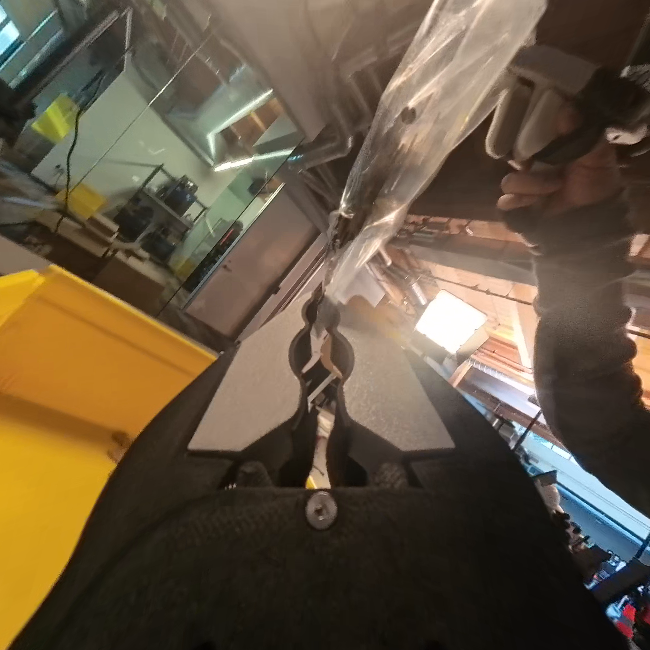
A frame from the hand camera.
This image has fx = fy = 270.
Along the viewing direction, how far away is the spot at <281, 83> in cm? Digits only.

244

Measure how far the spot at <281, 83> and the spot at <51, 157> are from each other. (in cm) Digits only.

373

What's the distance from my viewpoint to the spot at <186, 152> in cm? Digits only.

430

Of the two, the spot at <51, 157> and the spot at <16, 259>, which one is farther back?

spot at <51, 157>

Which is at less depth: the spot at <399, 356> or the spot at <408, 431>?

spot at <408, 431>

